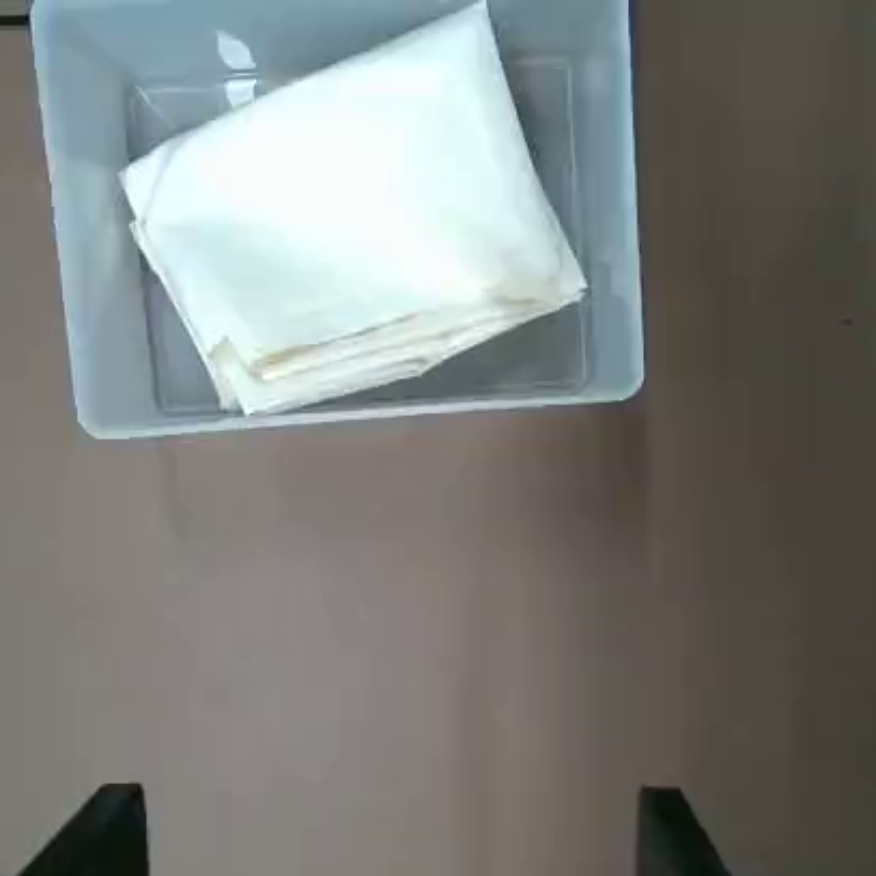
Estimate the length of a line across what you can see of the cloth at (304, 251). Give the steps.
Actual span ≈ 23.8 cm
Edges: (177, 307), (528, 153)
Span in pixels = √((528 − 177)² + (307 − 153)²) = 383 px
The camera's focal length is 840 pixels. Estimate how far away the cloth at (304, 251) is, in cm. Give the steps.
Distance from the camera = focal length × actual span / span in pixels = 840 × 23.8 / 383 = 52.2 cm
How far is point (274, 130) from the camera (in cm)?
51.4
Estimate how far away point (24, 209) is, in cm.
56.3
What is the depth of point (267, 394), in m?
0.52
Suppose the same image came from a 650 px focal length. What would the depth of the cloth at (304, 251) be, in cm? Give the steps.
Distance from the camera = focal length × actual span / span in pixels = 650 × 23.8 / 383 = 40.4 cm
